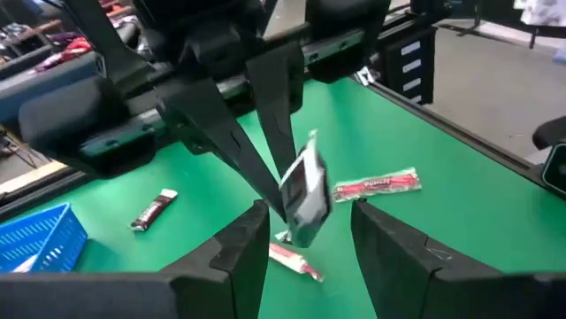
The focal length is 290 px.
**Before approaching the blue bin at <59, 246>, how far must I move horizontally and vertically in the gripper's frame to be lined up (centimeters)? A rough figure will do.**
Left: 28 centimeters, then down: 15 centimeters

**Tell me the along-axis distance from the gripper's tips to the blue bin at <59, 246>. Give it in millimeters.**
181 millimeters

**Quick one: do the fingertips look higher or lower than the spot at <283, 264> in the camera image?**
Higher

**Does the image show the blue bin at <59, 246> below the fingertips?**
Yes

